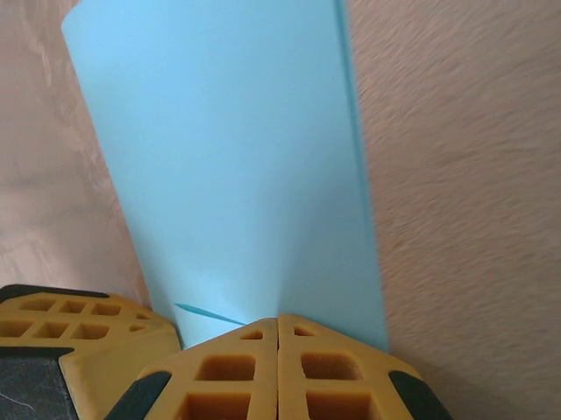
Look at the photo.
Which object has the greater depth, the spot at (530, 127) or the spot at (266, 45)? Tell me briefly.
the spot at (266, 45)
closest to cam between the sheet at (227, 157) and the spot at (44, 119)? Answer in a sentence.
The sheet at (227, 157) is nearer.
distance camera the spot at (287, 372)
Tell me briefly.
Maybe 64mm.
